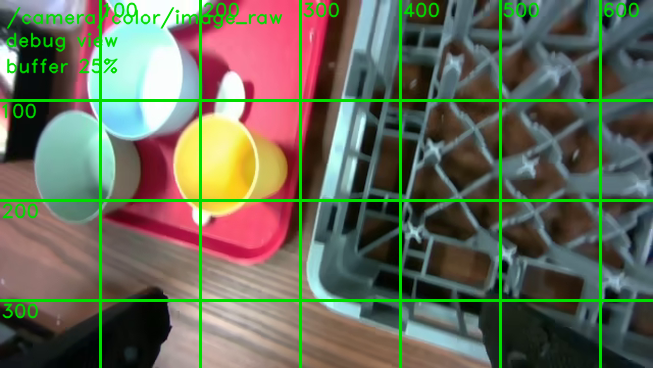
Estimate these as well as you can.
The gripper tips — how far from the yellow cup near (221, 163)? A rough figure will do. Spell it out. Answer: two hundred thirty-four millimetres
